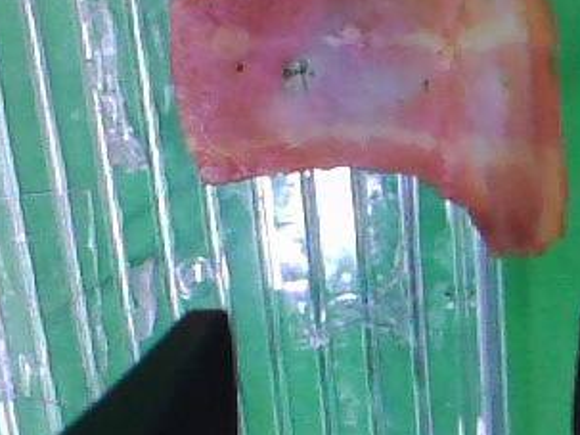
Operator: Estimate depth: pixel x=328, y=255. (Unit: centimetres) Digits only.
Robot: 21.3
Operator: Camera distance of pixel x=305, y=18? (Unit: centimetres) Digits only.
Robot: 19.1
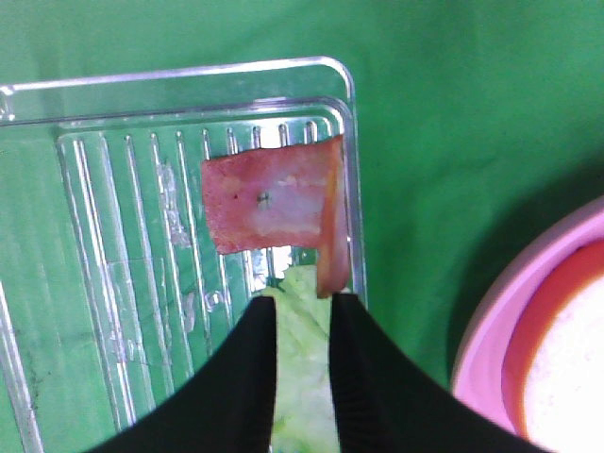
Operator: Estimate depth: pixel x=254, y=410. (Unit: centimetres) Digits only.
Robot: 7.3
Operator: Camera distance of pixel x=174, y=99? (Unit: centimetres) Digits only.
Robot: 19.2
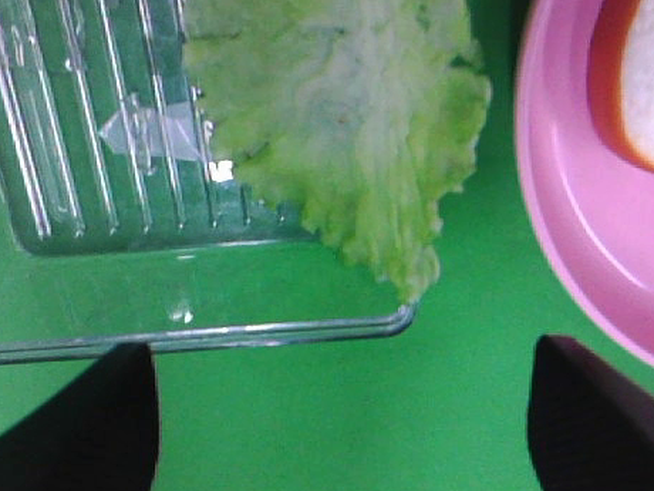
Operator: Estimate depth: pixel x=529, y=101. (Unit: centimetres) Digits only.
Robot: 18.7
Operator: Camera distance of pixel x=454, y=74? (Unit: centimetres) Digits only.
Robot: 13.3
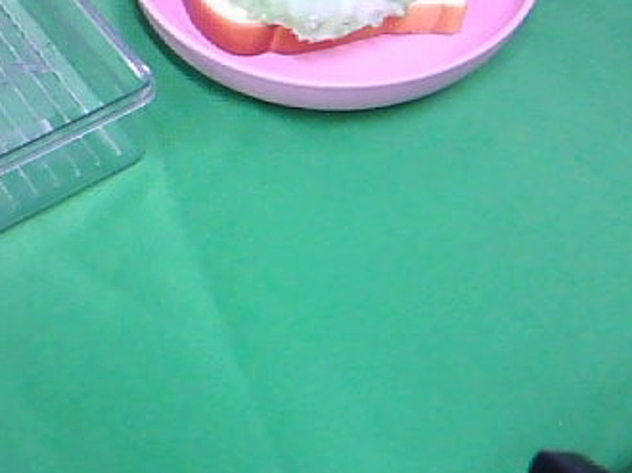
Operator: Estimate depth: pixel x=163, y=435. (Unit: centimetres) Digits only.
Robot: 36.4
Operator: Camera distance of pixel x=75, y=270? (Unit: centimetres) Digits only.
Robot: 40.1
